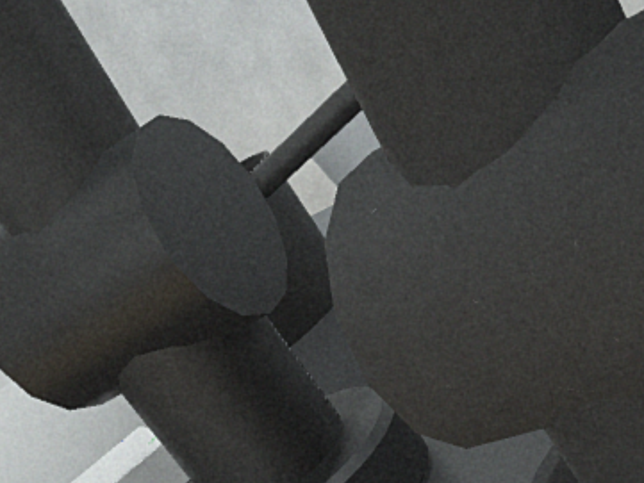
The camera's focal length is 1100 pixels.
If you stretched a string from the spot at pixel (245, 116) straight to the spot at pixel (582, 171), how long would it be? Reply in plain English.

Looks like 131.5 cm.

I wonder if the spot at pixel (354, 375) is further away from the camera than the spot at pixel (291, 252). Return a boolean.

false

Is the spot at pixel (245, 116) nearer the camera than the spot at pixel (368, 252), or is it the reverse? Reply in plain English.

The spot at pixel (368, 252) is in front.

